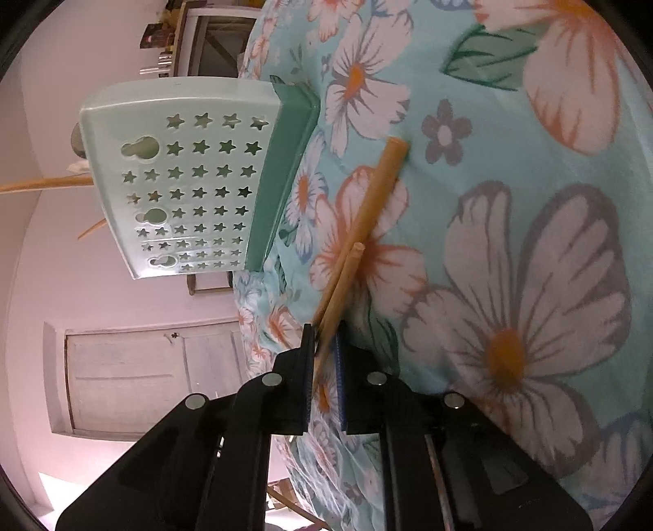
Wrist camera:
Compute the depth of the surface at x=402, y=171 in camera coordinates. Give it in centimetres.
Somewhere near 7.0 centimetres.
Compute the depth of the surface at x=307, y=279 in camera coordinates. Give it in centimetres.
Somewhere near 13.6 centimetres.
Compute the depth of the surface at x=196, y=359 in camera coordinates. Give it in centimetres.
Somewhere near 162.1 centimetres.
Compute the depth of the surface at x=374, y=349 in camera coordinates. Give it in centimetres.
Somewhere near 9.4 centimetres.
